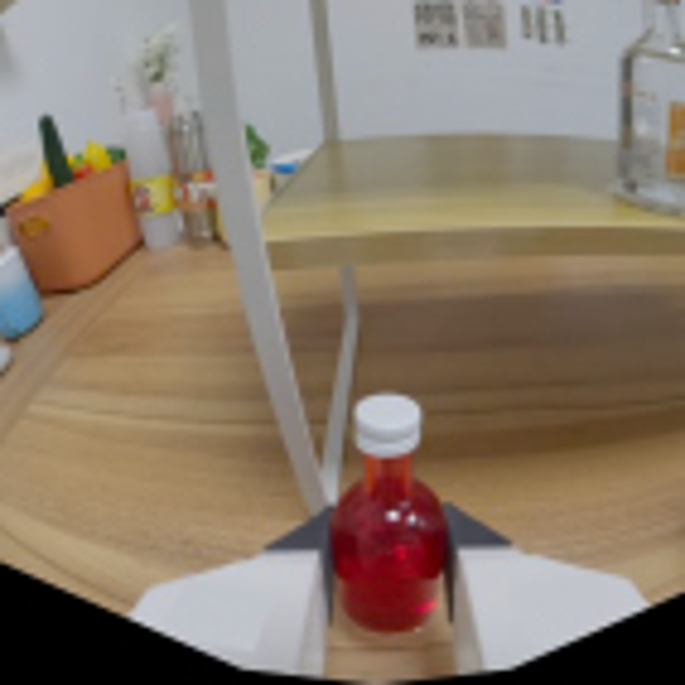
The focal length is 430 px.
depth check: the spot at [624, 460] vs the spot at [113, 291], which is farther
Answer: the spot at [113, 291]
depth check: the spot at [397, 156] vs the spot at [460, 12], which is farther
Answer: the spot at [460, 12]
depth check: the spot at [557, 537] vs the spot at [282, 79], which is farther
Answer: the spot at [282, 79]
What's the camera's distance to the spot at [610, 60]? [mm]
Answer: approximately 1338 millimeters
